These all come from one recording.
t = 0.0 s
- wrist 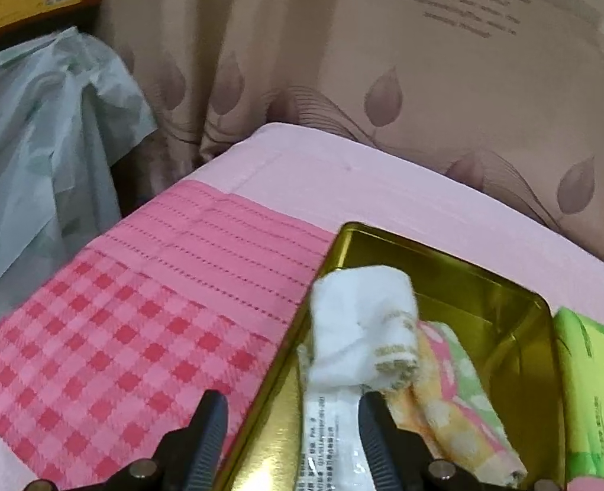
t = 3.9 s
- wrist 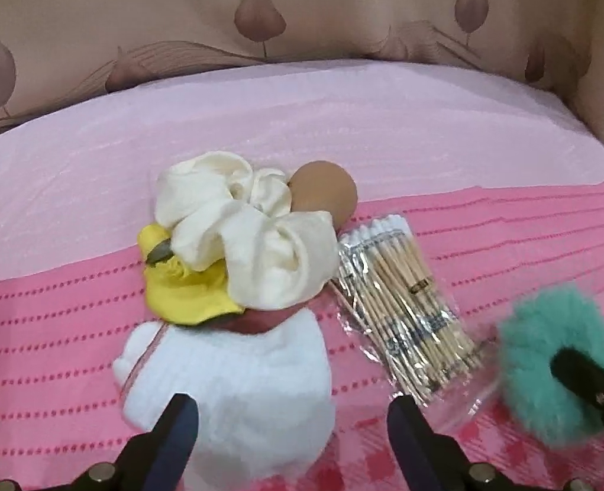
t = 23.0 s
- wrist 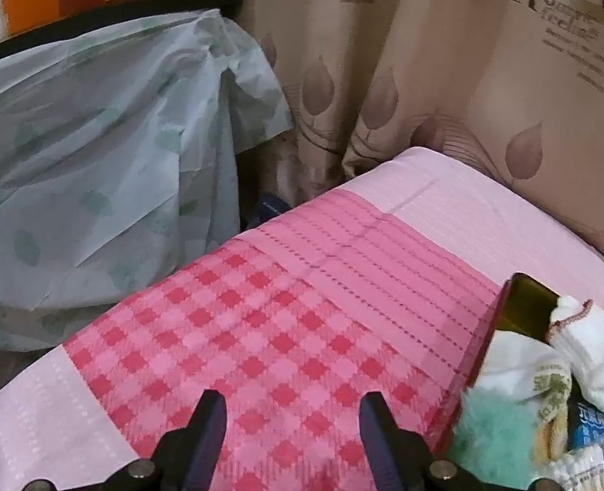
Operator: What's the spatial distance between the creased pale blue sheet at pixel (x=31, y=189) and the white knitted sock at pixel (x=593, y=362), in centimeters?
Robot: 69.3 cm
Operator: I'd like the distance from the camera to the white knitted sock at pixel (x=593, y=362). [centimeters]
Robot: 15.1 cm
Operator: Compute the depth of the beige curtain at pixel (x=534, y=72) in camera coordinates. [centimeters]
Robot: 34.8 cm
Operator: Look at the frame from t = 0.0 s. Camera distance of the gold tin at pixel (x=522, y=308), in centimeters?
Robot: 23.4 cm
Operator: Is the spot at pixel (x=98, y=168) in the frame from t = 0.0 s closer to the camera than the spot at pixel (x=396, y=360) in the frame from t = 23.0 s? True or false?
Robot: false
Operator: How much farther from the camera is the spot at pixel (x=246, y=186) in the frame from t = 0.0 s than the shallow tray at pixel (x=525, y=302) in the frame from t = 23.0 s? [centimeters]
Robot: 13.9 cm
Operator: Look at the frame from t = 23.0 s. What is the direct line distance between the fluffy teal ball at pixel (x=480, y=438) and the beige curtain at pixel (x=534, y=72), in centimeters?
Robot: 44.0 cm
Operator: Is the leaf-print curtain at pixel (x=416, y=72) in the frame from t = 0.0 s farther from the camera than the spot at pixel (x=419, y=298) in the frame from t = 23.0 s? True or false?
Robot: true
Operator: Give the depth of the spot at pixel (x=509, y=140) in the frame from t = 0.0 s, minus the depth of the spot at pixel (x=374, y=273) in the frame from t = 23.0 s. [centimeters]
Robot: 11.3 cm
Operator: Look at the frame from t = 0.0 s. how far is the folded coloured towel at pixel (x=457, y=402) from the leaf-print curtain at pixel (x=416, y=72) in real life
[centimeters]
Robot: 39.1 cm
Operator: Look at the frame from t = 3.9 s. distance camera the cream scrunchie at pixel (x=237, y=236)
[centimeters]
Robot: 14.1 cm
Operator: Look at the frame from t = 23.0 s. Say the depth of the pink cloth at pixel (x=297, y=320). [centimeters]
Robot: 23.2 cm
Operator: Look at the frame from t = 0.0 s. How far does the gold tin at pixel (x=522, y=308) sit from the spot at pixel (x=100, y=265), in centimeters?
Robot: 32.8 cm
